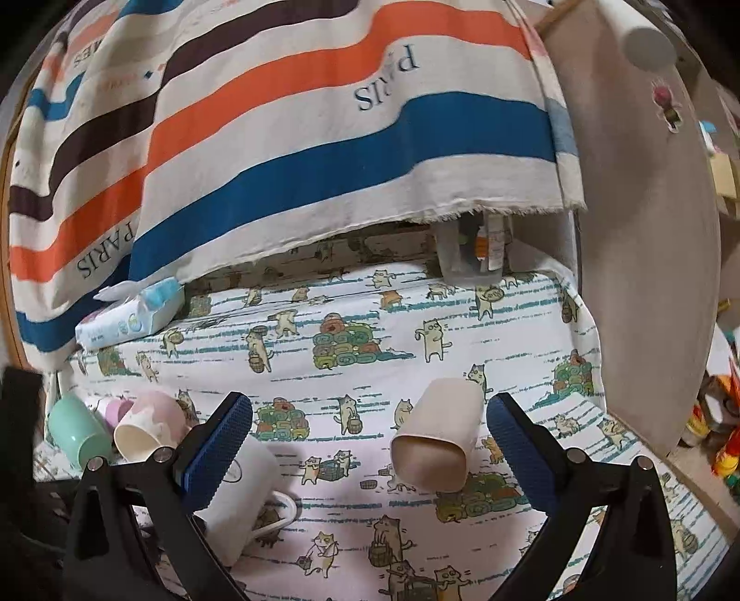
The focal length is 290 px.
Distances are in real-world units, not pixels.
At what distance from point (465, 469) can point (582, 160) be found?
358 millimetres

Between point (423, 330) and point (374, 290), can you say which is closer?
point (423, 330)

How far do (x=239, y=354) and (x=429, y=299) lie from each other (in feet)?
0.747

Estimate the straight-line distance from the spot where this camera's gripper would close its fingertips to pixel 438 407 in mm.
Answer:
140

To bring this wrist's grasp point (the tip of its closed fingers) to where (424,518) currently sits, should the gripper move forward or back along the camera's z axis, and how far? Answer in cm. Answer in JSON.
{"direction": "forward", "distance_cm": 5.9}

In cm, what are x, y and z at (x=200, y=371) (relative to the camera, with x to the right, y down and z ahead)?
(-22.0, 7.6, 31.4)

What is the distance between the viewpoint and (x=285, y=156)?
0.922 feet

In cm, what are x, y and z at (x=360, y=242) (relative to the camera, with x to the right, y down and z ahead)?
(-1.5, -11.0, 44.3)

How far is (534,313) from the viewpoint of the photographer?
30.8 centimetres

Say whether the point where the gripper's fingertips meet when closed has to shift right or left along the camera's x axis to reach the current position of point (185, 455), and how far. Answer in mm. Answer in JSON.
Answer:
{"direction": "left", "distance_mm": 56}

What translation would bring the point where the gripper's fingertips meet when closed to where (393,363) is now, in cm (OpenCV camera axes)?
(2.5, 2.2, 19.0)

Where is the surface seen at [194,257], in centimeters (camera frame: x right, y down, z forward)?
(-26.7, -8.2, 36.6)

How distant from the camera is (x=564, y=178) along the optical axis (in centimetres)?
21.9

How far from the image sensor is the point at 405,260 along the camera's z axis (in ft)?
1.331

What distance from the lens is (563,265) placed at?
303 mm

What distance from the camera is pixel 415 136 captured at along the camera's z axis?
0.223 metres

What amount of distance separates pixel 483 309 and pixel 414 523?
23.4 centimetres

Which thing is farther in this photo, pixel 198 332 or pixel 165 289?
pixel 165 289

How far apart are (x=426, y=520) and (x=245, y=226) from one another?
0.363 m

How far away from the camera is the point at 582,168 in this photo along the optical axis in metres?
0.235

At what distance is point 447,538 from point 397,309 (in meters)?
0.230

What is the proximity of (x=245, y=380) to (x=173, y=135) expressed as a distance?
352 millimetres

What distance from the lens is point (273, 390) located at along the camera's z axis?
1.058 ft

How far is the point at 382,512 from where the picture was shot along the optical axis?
0.657 feet
